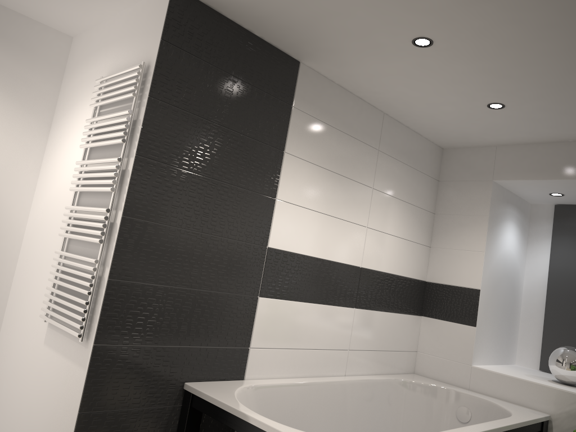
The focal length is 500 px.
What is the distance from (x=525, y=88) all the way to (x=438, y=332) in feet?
6.49

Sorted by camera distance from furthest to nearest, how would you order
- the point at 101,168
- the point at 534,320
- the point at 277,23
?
the point at 534,320, the point at 277,23, the point at 101,168

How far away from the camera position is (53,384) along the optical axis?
2.30 m

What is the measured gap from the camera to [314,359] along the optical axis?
3.11 meters

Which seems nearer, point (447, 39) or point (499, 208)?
point (447, 39)

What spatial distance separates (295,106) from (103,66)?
1089 mm

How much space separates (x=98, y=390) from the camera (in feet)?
7.01

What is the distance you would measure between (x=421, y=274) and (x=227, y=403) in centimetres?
225

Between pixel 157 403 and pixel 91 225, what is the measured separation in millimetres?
886

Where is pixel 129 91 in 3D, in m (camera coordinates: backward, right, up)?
(-2.43, -0.78, 0.53)

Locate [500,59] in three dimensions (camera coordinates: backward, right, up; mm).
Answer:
(-2548, 1088, 714)

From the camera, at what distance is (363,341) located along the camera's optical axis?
3.47 meters

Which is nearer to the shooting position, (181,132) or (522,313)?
(181,132)

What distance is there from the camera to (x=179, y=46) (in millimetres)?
2389

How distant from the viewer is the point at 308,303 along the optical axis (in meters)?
3.06

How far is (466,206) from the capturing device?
13.0 feet

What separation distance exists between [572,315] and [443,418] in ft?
4.65

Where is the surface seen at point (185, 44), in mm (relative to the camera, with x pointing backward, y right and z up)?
(-2413, -497, 752)

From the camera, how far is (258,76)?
2.75m

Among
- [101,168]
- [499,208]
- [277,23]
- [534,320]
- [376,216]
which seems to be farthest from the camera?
[534,320]

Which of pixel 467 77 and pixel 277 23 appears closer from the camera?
pixel 277 23

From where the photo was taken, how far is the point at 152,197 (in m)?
2.30

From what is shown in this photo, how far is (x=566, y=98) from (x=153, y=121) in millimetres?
2295
